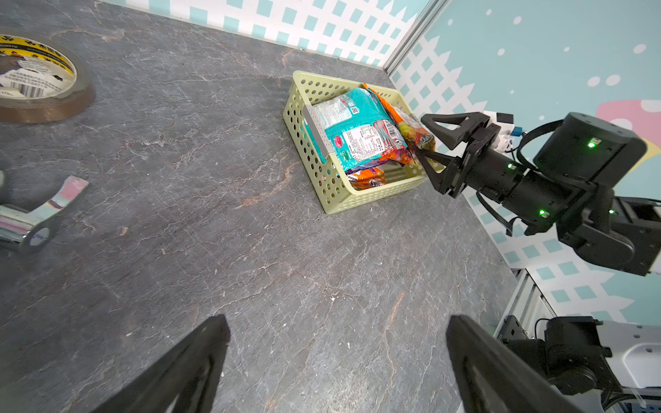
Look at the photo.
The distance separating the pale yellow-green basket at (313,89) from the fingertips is 15.0 in.
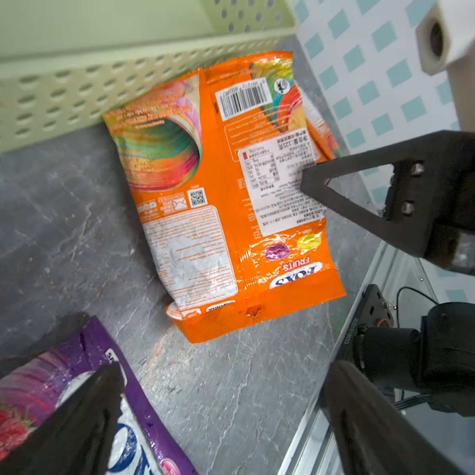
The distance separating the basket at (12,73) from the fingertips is 5.4 in.
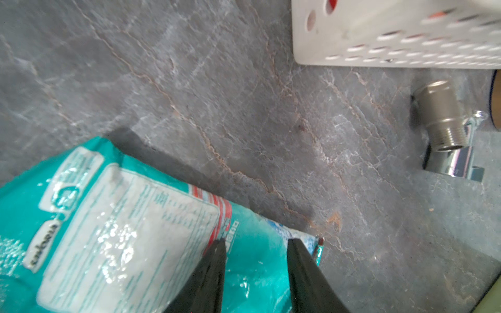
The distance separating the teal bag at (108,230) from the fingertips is 2.6 in.
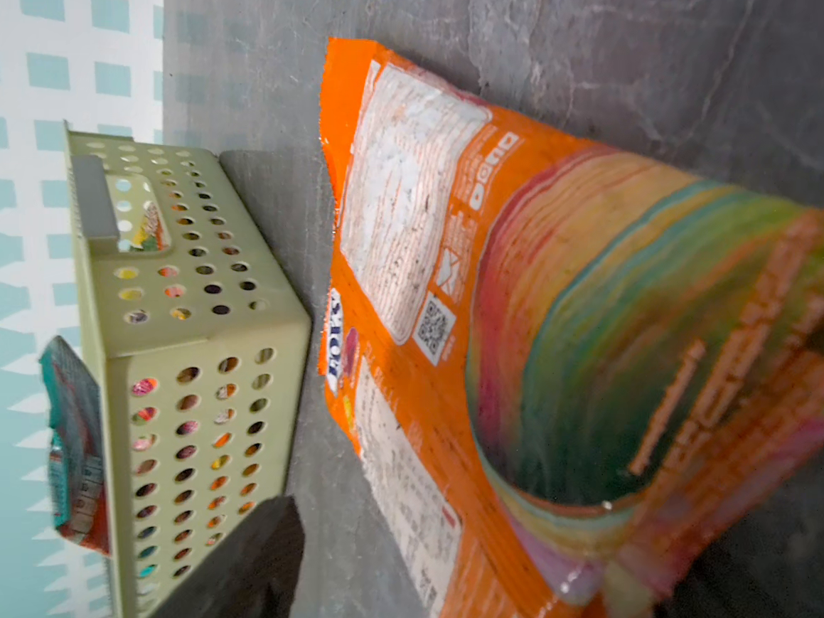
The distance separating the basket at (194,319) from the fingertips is 6.3 in.
